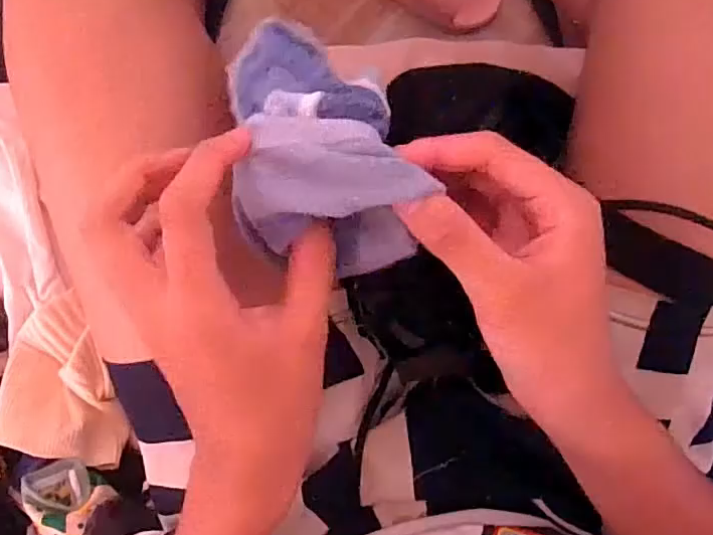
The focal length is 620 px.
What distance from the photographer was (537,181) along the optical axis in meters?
0.23

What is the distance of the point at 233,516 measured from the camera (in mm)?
264

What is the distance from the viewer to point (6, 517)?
1.470 feet

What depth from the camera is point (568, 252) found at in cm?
23.4

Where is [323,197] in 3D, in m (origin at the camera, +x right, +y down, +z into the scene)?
(-0.012, -0.027, 0.234)

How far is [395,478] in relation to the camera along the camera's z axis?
345mm

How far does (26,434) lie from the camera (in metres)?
0.44

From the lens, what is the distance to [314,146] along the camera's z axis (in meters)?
0.23

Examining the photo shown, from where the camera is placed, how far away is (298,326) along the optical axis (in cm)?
24.5

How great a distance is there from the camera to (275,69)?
0.844 ft

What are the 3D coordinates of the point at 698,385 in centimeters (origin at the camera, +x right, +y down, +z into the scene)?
(21.6, 6.5, 34.2)
